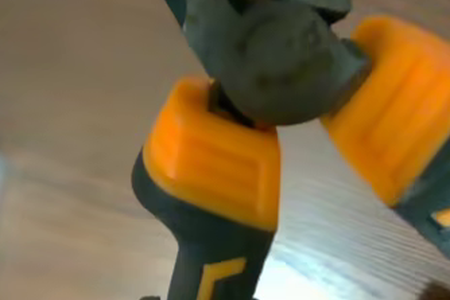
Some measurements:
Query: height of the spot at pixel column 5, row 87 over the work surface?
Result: It's 0.0 cm up.
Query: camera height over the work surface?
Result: It's 26.3 cm up.
